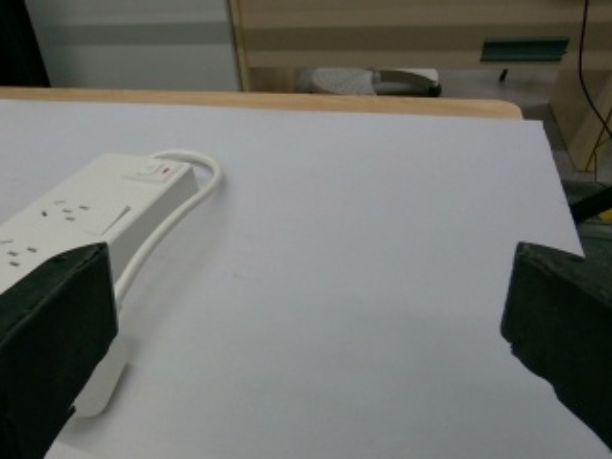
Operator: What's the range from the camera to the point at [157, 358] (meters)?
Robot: About 0.197 meters
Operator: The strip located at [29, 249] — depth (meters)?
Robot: About 0.231 meters
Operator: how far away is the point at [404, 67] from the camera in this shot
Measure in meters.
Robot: About 1.418 meters
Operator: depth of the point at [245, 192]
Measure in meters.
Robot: About 0.311 meters
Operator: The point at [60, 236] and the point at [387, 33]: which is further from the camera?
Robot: The point at [387, 33]
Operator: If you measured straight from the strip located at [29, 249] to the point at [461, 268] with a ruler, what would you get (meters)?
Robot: About 0.248 meters
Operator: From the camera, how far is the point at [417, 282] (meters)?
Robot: About 0.230 meters
